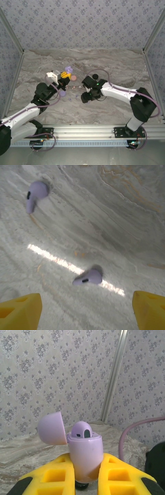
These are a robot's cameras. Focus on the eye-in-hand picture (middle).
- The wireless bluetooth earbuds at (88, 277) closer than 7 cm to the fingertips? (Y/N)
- Y.
